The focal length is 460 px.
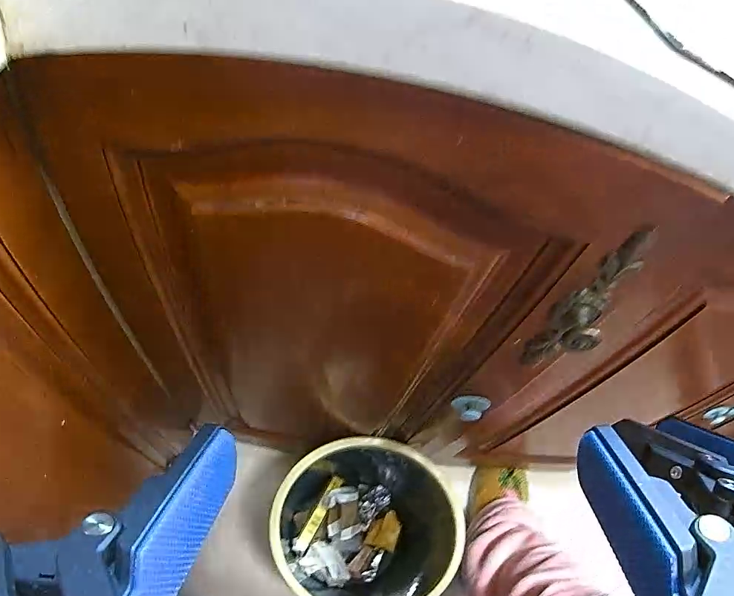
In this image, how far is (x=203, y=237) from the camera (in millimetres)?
259

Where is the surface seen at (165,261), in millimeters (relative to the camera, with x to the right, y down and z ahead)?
(-136, -25, 286)

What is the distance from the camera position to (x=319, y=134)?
0.187 metres

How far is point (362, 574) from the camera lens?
0.617m

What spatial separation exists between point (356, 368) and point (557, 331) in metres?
0.180

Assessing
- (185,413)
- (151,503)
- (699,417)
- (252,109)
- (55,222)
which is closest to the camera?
(151,503)

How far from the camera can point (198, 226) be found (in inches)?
9.90

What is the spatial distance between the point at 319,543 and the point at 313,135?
61.5cm

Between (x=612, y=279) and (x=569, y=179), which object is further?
(x=612, y=279)

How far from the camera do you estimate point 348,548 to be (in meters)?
0.632

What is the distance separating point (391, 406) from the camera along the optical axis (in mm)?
467

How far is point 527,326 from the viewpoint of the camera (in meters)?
0.288

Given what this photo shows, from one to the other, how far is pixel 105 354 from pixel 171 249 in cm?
14.7

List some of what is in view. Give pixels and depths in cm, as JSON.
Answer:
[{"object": "yellow slipper", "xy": [497, 484], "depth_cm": 73.4}]

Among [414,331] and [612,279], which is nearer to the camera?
[612,279]

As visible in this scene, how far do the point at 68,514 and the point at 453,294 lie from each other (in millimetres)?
341

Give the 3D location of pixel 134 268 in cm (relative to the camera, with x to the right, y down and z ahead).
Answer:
(-16.6, -2.2, 29.6)

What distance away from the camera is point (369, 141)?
0.613 ft
